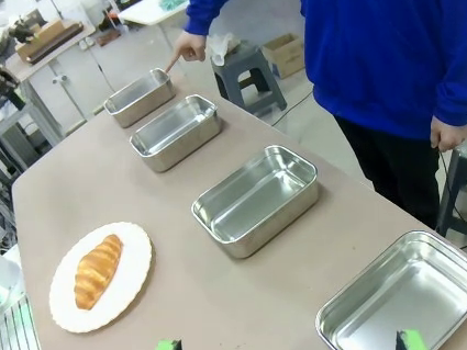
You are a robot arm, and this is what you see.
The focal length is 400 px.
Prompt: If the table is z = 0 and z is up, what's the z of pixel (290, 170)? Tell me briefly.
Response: It's 0.018 m up.

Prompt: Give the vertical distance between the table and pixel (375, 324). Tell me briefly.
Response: Its height is 0.000 m.

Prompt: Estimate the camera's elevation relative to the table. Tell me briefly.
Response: It's 0.454 m up.

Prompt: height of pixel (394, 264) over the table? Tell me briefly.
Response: It's 0.027 m up.

